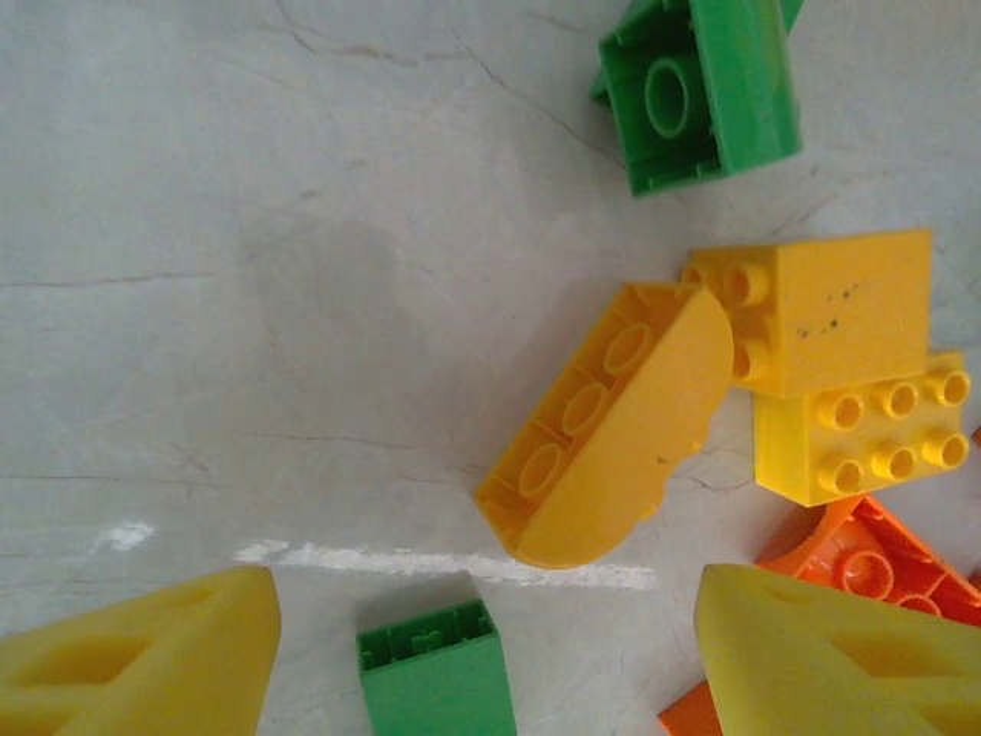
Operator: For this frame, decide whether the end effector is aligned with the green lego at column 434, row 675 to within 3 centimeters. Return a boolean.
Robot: false
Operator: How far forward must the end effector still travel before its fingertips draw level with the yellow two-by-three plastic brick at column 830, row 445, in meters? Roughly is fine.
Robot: 0.05 meters
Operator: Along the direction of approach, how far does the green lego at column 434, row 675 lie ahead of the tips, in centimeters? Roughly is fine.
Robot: 2 centimeters
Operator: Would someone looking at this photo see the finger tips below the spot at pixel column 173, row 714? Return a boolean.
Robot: false
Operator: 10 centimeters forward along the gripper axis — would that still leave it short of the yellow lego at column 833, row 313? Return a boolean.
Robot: false
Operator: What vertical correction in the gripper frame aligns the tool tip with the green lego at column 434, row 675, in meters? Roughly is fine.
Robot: 0.04 meters down
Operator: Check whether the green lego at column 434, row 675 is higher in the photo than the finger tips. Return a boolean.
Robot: false
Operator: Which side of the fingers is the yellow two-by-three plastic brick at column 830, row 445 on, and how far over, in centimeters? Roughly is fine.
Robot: 8 centimeters right
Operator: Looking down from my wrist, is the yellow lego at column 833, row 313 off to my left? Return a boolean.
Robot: false
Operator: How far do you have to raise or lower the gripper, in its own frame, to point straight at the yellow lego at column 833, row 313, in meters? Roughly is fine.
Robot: 0.03 meters up
